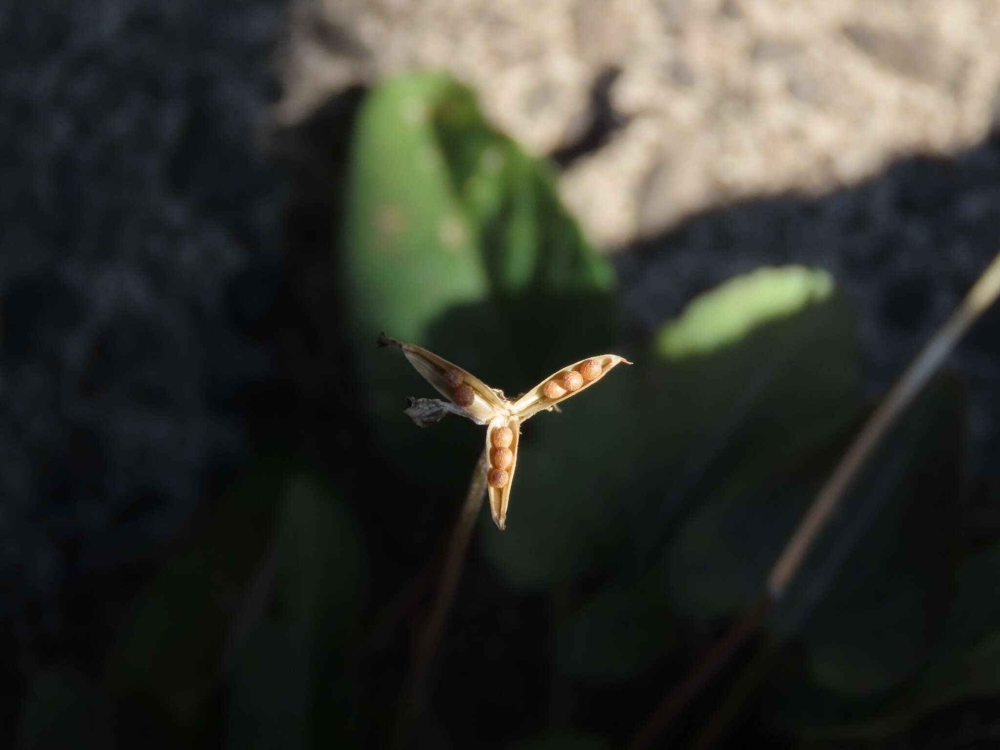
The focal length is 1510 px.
Operator: Quick check: how far is the split seed pod near (502, 408) from the seed row near (501, 457)? Reply in plain English.
Robot: A straight line from the split seed pod near (502, 408) to the seed row near (501, 457) would be 0.4 cm long.
Operator: From the camera, how far is the seed row near (501, 457)? Reply in plain English.
Robot: Along the camera's viewing axis, the seed row near (501, 457) is 9.5 cm out.
Operator: What's your best estimate of how long the split seed pod near (502, 408) is? Reply in plain English.
Robot: Measured end to end, the split seed pod near (502, 408) is approximately 1.6 cm.
Operator: depth from camera for the split seed pod near (502, 408)
Reply in plain English.
Robot: The split seed pod near (502, 408) appears at a camera distance of 9.7 cm.
